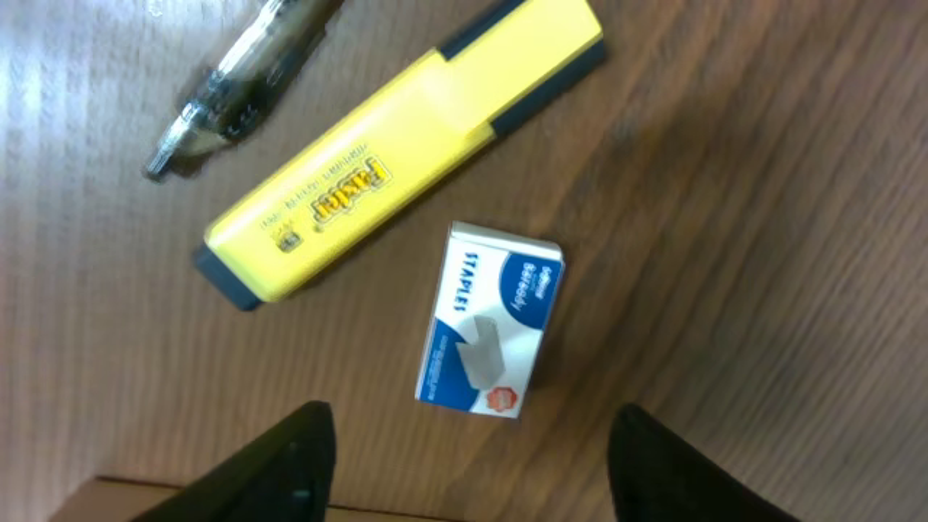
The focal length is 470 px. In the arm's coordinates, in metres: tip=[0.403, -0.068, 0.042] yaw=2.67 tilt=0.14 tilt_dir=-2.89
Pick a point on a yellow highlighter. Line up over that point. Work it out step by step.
Yellow highlighter: at (485, 80)
Spot straight below the gripper: (451, 333)
Offset right in the image ≈ 0.008 m
Offset up in the image ≈ 0.066 m
Image right, in the arm's axes = (cos(yaw), sin(yaw)) = (cos(2.67), sin(2.67)) = (-0.891, 0.454)
Image up, in the arm's axes = (-sin(yaw), cos(yaw)) = (-0.454, -0.891)
Move = offset right * image right + offset up * image up = 0.008 * (-0.891, 0.454) + 0.066 * (-0.454, -0.891) = (-0.037, -0.055) m
Goal = tip + move = (0.403, -0.068) + (-0.037, -0.055) = (0.366, -0.123) m
Length of the move = sqrt((-0.037)^2 + (-0.055)^2) = 0.066 m
Lined up before moving (within 0.02 m)? 0.066 >= 0.02, so no
